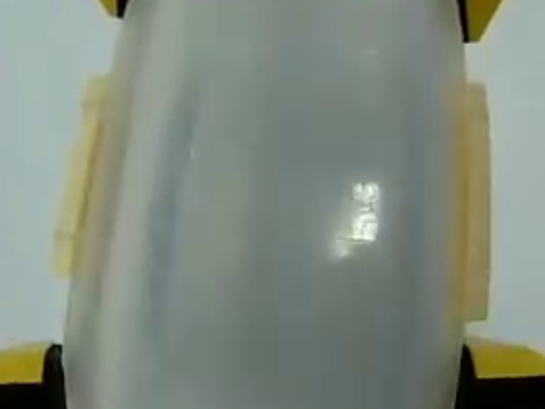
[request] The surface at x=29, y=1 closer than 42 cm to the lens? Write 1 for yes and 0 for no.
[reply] 1
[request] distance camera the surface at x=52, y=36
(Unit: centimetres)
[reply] It's roughly 22 cm from the lens.
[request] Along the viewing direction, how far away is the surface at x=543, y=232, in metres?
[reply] About 0.16 m.
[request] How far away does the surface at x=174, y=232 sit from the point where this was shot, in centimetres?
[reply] That's 14 cm.
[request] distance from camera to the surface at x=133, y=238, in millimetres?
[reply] Around 140 mm.
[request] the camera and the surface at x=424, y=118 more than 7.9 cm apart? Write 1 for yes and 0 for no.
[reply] 1
